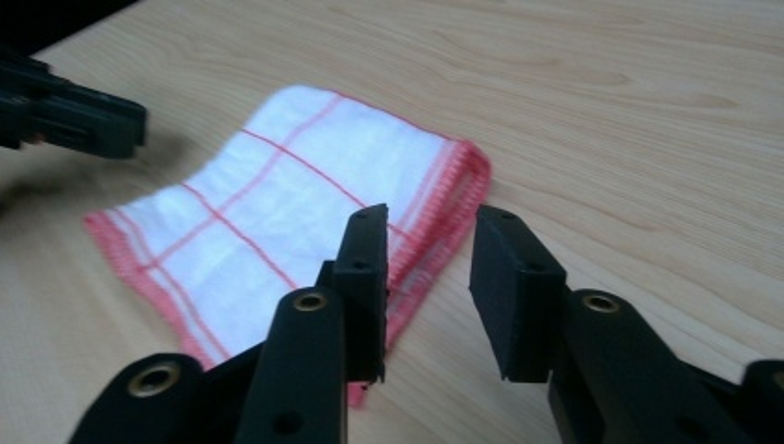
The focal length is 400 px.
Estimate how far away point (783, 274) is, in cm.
14.4
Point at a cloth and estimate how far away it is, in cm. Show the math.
Position in the image: (224, 241)
Opposite edges: (172, 323), (454, 140)
Size in the image = sqrt((454 - 172)^2 + (323 - 140)^2) = 336 px
True size: about 14.7 cm
Depth = focal length * true size / size in the image = 400 * 14.7 / 336 = 17.5 cm
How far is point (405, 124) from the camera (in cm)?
18.8
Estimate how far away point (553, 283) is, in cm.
7.0
